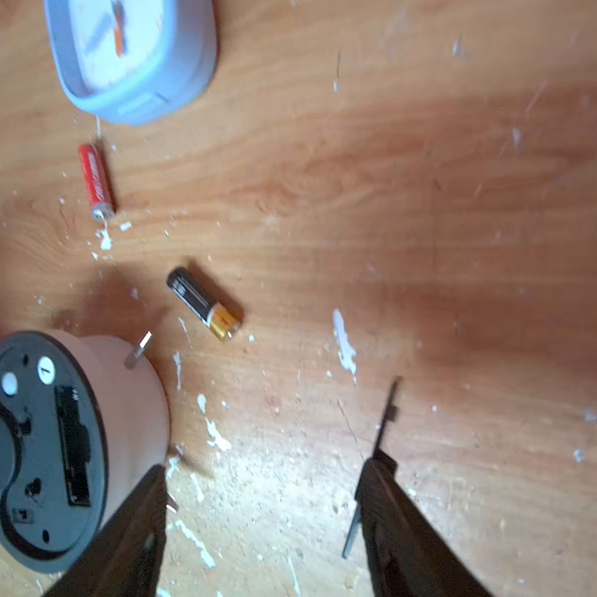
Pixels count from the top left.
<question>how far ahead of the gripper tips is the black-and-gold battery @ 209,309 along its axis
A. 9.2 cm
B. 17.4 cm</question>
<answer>A</answer>
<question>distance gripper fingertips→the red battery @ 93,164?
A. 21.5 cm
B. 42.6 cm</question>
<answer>A</answer>
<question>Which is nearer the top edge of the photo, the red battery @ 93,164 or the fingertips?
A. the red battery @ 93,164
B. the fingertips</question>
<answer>A</answer>
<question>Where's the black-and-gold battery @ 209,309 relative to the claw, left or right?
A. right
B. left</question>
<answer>B</answer>
